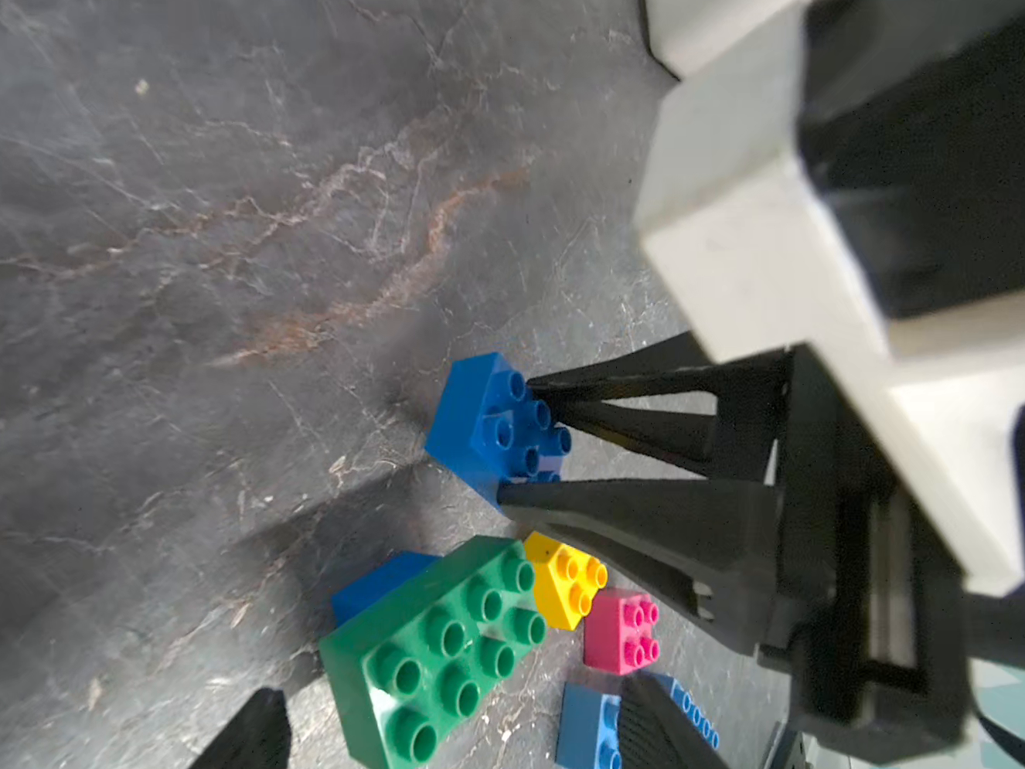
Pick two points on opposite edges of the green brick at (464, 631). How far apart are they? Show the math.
Physical size ~ 6.5 cm
Endpoints: (342, 725), (535, 577)
Size in pixels = sqrt((535 - 342)**2 + (725 - 577)**2) = 243 px
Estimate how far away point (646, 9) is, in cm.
35.2
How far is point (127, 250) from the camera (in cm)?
12.3
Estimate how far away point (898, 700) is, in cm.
9.3
